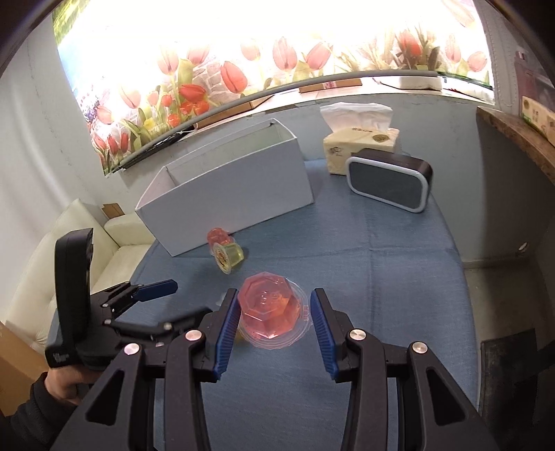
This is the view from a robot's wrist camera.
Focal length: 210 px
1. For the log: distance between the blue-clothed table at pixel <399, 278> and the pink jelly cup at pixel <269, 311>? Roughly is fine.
18 cm
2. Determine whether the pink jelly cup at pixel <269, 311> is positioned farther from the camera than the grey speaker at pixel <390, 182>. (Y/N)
N
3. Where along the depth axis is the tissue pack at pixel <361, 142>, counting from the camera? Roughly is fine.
31 cm
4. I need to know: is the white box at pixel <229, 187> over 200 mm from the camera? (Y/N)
Y
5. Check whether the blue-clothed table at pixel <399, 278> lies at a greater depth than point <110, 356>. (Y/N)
Y
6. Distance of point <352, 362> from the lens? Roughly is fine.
6 cm
